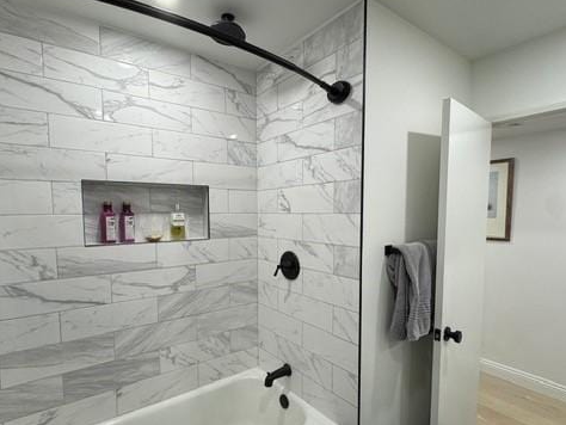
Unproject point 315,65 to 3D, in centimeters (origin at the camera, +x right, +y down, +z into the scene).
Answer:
(16, -75, 167)

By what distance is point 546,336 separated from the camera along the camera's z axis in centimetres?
251

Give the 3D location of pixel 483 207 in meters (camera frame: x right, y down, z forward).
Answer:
(1.15, -0.02, 1.87)

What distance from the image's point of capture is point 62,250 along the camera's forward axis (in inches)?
54.8

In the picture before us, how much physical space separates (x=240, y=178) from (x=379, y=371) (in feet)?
4.40

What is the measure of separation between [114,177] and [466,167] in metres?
1.78

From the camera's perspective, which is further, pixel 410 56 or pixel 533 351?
pixel 533 351

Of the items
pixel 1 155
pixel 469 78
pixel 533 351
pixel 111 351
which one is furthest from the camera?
pixel 533 351

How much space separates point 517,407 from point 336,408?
5.81ft

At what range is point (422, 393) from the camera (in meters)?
1.78

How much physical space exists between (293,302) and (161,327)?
76 cm

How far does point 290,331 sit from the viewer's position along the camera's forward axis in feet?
5.89

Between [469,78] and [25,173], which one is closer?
[25,173]

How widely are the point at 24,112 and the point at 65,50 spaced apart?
35 centimetres

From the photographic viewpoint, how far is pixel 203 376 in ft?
5.95

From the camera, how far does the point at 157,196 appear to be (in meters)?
1.77

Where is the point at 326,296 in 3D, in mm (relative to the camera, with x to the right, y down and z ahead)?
(220, 442, 1588)

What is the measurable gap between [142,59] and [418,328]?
76.0 inches

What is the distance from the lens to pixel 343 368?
1492 millimetres

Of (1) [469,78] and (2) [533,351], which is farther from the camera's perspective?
(2) [533,351]

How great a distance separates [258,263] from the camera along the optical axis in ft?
6.73

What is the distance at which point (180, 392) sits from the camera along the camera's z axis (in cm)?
173

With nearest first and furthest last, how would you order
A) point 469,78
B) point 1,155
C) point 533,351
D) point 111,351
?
point 1,155 < point 111,351 < point 469,78 < point 533,351
